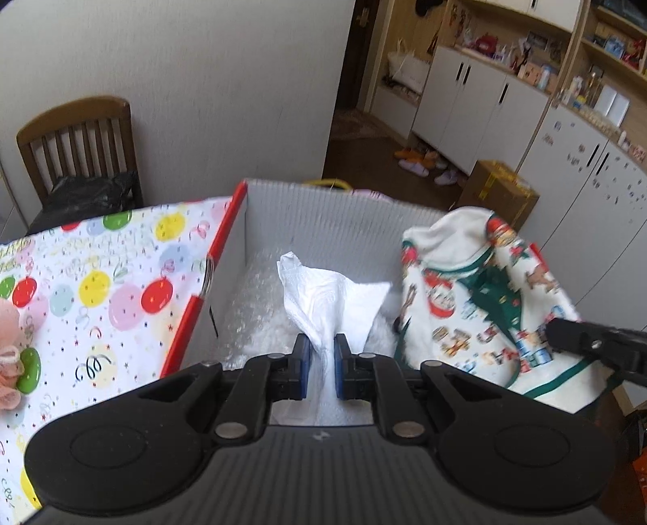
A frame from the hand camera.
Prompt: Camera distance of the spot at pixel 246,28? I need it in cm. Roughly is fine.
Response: 68

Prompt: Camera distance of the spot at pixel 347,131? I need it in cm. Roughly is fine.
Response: 237

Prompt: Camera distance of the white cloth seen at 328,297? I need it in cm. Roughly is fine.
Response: 15

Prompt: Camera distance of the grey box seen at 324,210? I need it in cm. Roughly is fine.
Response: 24

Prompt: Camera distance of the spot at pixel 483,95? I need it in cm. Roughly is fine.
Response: 150

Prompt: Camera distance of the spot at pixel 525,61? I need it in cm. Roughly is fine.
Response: 131

